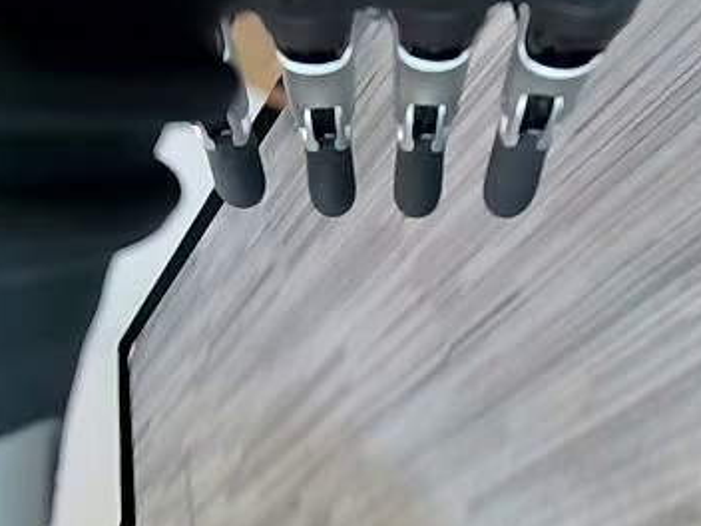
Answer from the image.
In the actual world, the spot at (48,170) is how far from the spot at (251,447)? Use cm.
124.7
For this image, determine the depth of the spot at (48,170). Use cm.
6.5
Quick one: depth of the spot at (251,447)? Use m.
1.240
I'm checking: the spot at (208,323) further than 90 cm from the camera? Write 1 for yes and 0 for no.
1
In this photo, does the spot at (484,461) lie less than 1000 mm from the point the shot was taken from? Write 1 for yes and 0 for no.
1
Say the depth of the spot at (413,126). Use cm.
15.6
